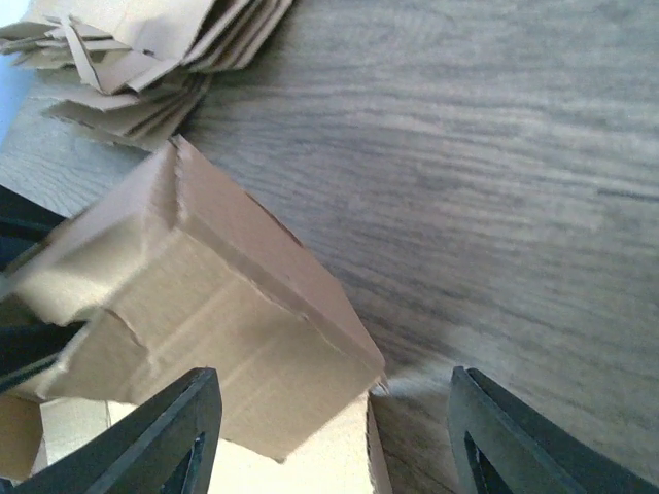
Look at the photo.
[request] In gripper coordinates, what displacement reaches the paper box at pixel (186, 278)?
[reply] 34 millimetres to the left, 26 millimetres up, 8 millimetres forward
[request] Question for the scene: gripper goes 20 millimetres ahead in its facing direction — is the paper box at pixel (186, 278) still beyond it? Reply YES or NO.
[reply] NO
